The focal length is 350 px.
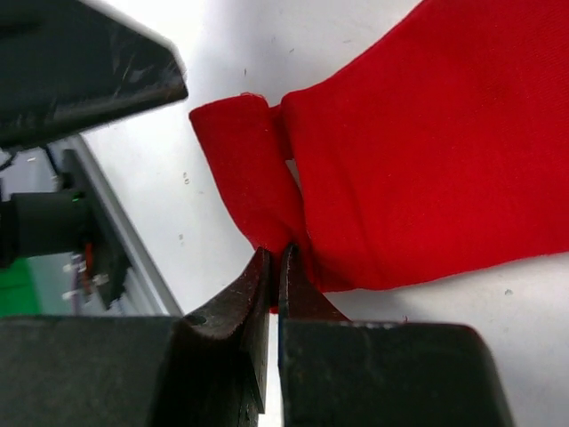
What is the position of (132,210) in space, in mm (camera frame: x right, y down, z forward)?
(-136, -1, 298)

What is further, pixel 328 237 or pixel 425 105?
pixel 328 237

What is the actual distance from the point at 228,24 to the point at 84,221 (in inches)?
10.08

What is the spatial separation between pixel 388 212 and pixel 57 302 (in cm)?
56.3

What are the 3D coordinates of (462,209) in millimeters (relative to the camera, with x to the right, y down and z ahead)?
(50, -1, 102)

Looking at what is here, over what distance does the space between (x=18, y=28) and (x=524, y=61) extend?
0.130 metres

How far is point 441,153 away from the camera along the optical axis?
0.105m

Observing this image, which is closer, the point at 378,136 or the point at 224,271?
the point at 378,136

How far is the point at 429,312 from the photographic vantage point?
119mm

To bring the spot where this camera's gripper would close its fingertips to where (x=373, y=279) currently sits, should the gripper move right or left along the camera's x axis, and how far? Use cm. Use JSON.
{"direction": "right", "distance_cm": 3.4}

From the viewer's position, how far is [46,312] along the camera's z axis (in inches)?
22.35

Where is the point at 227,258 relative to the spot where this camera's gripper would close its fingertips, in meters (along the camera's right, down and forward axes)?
(-0.032, 0.009, 0.053)

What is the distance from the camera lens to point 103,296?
32.9cm

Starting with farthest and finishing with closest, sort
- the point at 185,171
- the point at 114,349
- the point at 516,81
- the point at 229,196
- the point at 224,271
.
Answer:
the point at 185,171
the point at 224,271
the point at 229,196
the point at 516,81
the point at 114,349

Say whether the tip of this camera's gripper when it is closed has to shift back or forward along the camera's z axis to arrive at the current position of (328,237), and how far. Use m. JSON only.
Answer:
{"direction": "back", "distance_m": 0.020}

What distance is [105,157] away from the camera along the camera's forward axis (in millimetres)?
339

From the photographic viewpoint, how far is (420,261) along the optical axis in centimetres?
11.2

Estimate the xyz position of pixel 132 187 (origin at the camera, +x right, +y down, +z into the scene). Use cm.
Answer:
(-13.6, -2.1, 29.6)

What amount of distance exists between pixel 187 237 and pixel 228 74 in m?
0.108

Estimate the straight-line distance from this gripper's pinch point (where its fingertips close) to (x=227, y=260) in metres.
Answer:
0.063

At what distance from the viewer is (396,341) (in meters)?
0.032

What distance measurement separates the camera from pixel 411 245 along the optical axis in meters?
0.113

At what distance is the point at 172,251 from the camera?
250mm

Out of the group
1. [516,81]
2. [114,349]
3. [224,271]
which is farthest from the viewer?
[224,271]

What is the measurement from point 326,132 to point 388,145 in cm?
2.5

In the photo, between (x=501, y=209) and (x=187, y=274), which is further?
(x=187, y=274)

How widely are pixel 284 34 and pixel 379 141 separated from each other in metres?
0.077
